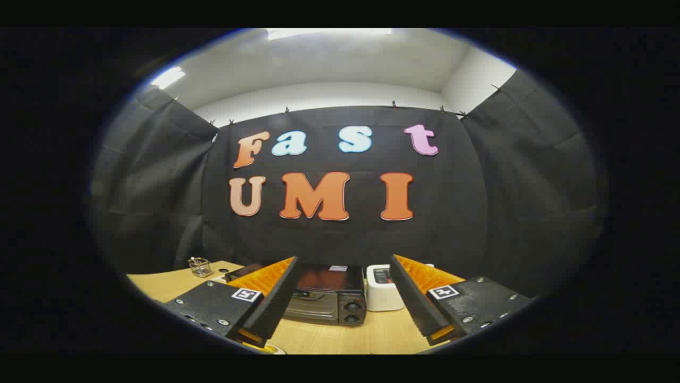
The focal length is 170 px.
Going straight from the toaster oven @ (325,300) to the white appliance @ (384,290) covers 6 inches.
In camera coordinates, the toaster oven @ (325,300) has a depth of 12 inches.
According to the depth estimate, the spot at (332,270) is 19 inches from the camera.
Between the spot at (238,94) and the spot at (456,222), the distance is 112 inches.
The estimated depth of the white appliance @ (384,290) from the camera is 14 inches.
